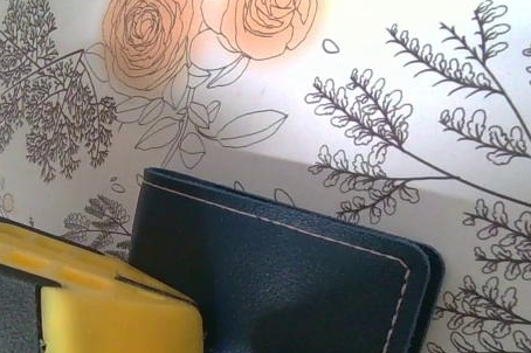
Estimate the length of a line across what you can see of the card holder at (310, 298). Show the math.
Actual size ≈ 7.5 cm
Edges: (132, 245), (421, 339)
Size in the image = √((421 - 132)² + (339 - 245)²) = 304 px
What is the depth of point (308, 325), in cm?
9.5
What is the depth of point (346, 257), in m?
0.092
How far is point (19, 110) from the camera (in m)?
0.174
